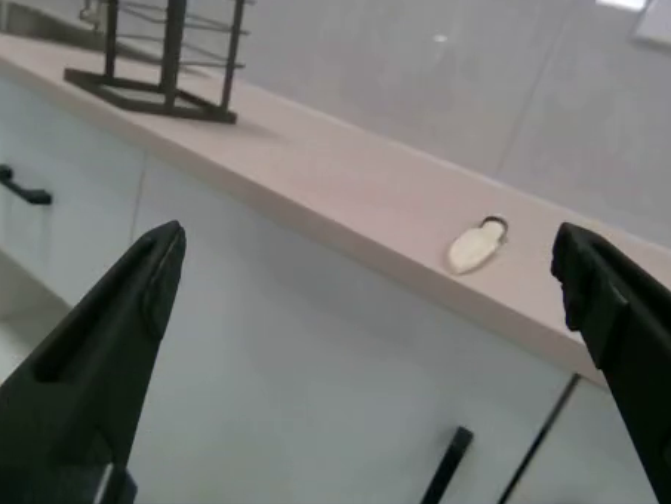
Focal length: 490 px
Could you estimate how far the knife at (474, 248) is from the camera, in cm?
34.2 centimetres
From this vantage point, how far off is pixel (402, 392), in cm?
34.4 centimetres
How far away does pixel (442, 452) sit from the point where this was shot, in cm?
33.6 centimetres
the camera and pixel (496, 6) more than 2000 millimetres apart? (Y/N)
N
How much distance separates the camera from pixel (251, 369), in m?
0.416 metres
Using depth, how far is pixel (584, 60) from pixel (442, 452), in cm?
71.2 centimetres
